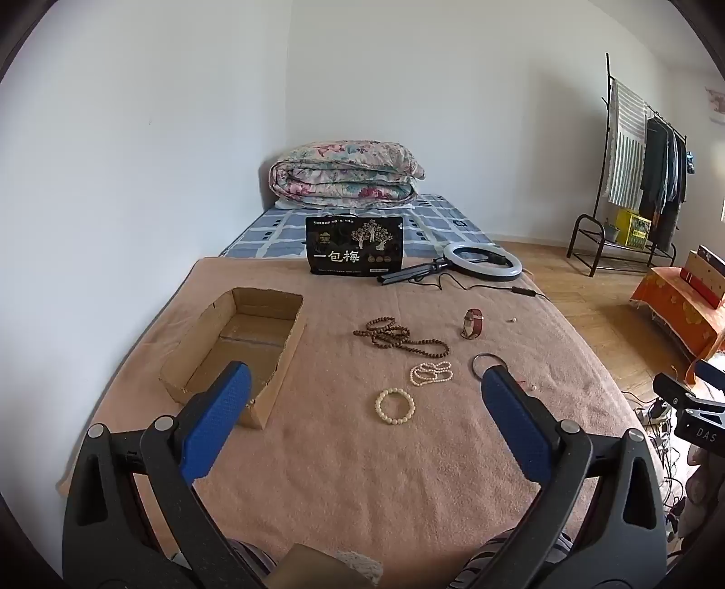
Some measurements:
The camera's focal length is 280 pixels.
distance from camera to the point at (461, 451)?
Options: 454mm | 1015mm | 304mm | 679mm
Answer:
304mm
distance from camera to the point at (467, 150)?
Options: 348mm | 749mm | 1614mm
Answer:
1614mm
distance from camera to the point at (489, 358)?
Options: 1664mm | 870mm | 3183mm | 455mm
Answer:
455mm
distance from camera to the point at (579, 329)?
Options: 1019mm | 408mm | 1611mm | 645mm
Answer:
1019mm
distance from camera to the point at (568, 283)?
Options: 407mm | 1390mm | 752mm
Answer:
1390mm
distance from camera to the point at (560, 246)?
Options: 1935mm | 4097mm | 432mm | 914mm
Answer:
1935mm
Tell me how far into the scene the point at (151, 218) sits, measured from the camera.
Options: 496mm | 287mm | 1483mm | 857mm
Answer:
496mm
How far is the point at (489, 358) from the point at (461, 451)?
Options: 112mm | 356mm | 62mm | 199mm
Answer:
199mm
